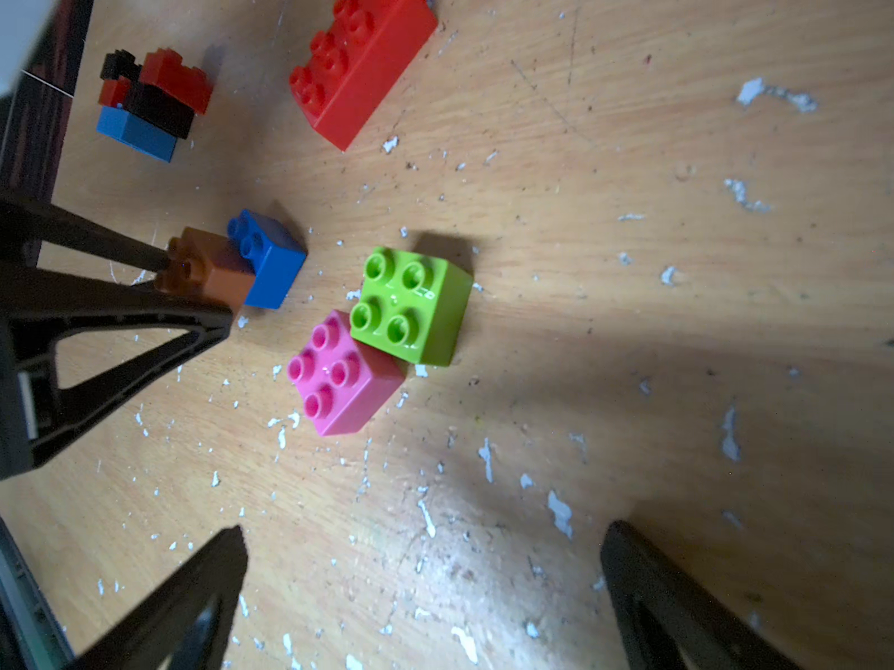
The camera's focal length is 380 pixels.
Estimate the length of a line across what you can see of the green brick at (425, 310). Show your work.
Physical span ≈ 3.5 cm
Endpoints: (362, 292), (461, 320)
Span in pixels = √((461 − 362)² + (320 − 292)²) = 103 px
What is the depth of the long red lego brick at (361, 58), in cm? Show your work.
Physical span ≈ 3.5 cm
Endpoints: (324, 31), (394, 83)
Span in pixels = √((394 − 324)² + (83 − 31)²) = 87 px
Distance = focal length × physical span ÷ span in pixels = 380 × 3.5 ÷ 87 = 15.3 cm
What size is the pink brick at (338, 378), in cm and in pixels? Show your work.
Physical span ≈ 3.5 cm
Endpoints: (304, 348), (375, 411)
Span in pixels = √((375 − 304)² + (411 − 348)²) = 95 px
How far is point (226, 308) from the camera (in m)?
0.17
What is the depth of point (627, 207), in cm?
10.6
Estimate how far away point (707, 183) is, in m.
0.10
